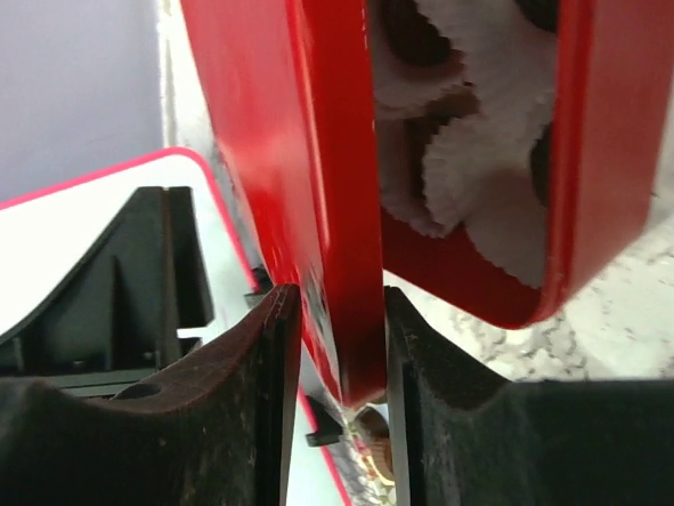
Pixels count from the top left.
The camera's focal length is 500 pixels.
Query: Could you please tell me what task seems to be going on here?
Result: The gripper seems to be handling a red lid beside an open container, either taking it off or putting it on.
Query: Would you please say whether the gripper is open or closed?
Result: Closed on an object
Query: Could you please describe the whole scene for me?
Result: Two black gripper fingers hold a shiny red piece that looks like a lid, next to an open red container with dark round items in pale, ruffled paper cups. They are above a speckled, light-coloured surface. To the left is a white board or tray with a pinkish-red edge, along with a black part and a plain grey area.
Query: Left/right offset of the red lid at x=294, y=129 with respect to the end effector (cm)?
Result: left 0.9 centimetres
